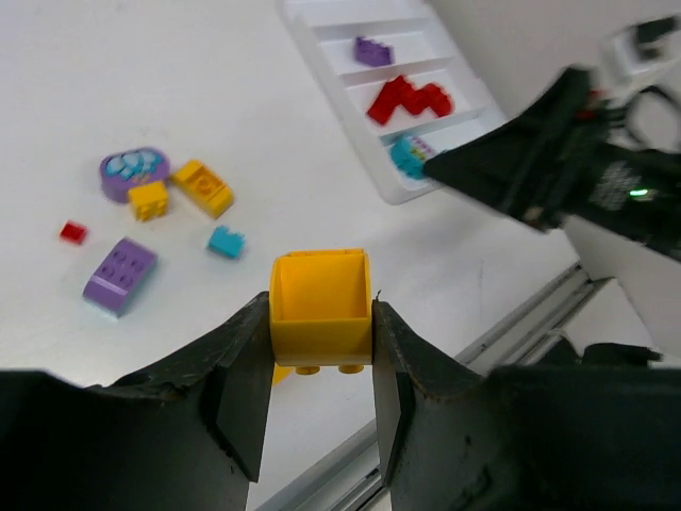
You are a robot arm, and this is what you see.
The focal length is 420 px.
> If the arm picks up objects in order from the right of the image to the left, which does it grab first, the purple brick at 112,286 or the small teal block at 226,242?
the small teal block
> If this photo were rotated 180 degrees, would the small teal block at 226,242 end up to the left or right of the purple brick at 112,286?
left
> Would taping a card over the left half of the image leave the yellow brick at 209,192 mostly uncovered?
no
